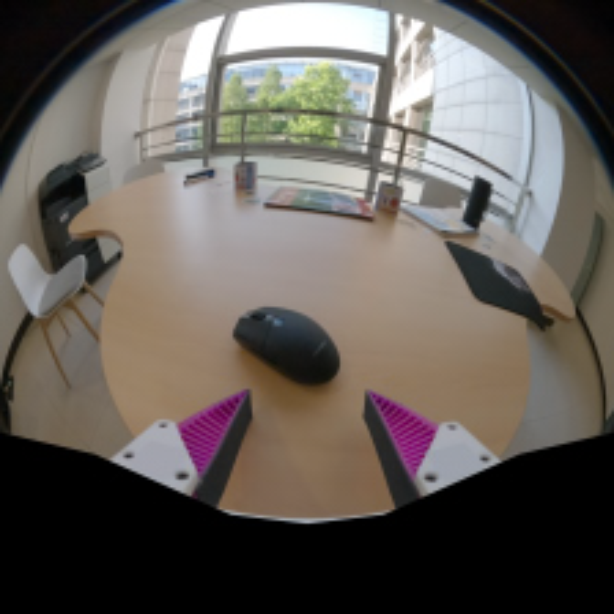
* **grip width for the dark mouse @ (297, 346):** 5 cm.
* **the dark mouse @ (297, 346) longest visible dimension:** 10 cm.
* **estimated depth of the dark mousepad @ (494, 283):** 41 cm.
